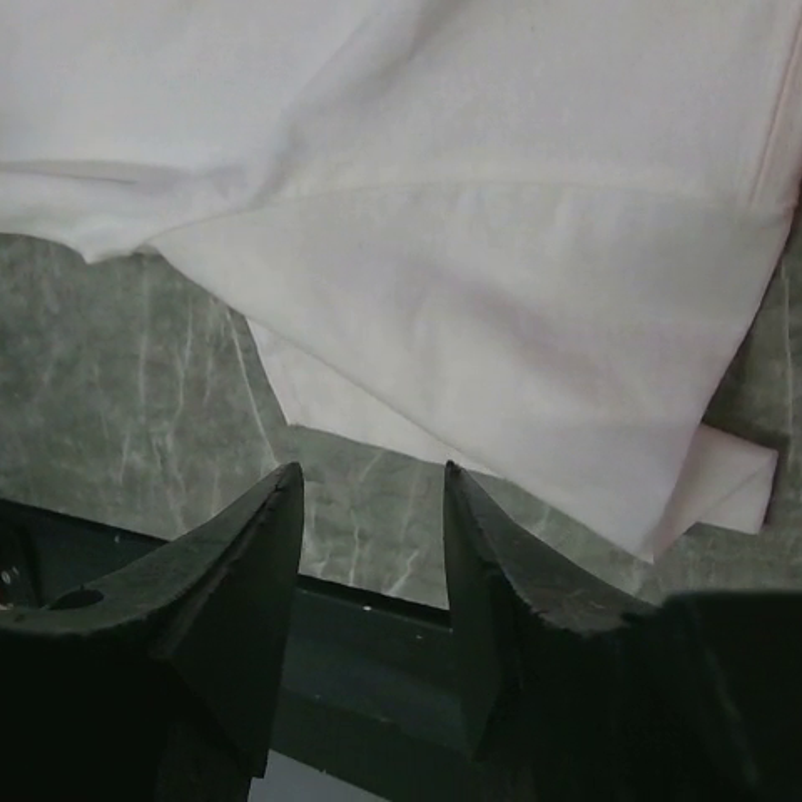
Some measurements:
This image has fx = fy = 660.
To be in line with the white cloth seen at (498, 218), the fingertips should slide 4 centimeters right.
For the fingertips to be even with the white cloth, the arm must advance 9 centimeters.
